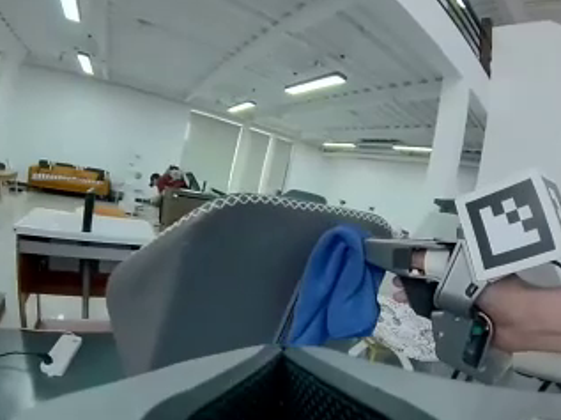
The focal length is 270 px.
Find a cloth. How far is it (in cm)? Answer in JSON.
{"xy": [337, 303], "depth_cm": 30.7}
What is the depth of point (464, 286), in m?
0.178
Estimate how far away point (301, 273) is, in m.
0.324
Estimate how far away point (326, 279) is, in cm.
30.8
